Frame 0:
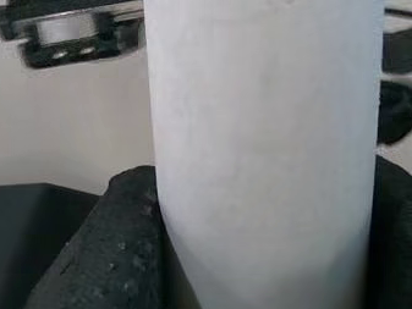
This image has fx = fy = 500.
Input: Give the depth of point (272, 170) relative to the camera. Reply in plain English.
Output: Looks like 2.5 inches.
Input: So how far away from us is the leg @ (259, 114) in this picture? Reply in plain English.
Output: Roughly 2.5 inches.
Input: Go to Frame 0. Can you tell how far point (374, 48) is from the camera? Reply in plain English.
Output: Somewhere near 2.6 inches.
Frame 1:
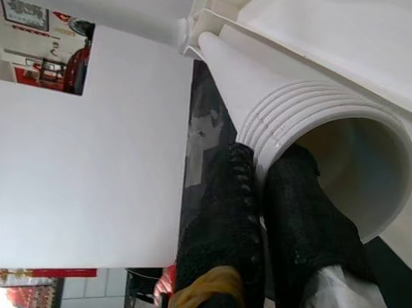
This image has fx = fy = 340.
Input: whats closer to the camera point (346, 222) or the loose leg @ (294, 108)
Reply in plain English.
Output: The closer one is point (346, 222).
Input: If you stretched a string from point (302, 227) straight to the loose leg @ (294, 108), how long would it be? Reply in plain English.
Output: 1.4 inches or so.
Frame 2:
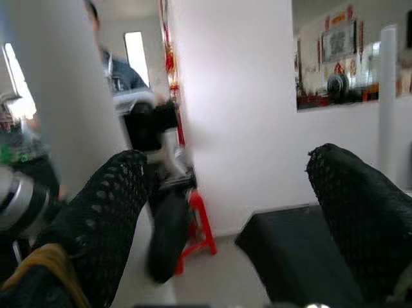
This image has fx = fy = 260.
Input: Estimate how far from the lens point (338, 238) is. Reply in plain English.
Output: Maybe 3.1 inches.
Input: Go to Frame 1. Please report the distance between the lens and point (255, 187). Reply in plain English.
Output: It's roughly 3.1 inches from the lens.
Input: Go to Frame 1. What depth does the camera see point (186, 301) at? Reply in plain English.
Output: Looks like 2.5 inches.
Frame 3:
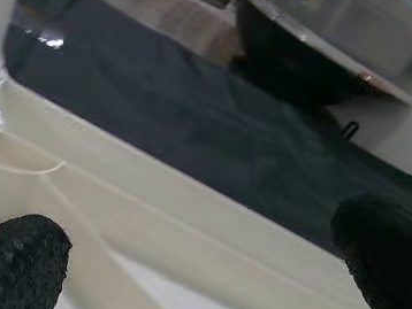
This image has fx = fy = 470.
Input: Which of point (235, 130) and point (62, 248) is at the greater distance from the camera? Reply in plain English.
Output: Point (235, 130) is the more distant one.
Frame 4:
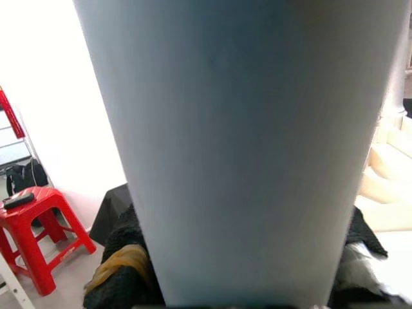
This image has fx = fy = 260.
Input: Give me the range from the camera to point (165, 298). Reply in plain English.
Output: Somewhere near 2.6 inches.
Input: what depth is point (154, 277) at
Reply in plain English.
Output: It's about 2.6 inches away.
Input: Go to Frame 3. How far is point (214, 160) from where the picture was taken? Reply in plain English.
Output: I'd estimate 18.3 inches.
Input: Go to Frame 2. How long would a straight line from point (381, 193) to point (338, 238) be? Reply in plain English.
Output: Close to 0.8 inches.
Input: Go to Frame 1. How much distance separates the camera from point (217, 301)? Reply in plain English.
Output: The camera is 2.4 inches from point (217, 301).
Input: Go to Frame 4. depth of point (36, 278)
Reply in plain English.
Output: About 44.4 inches from the camera.
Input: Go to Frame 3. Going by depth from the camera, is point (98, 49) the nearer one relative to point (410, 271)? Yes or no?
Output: no
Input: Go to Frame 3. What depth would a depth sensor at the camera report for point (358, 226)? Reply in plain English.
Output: Somewhere near 3.9 inches.
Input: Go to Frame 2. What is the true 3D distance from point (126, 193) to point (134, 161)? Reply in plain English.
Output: Approximately 0.5 inches.
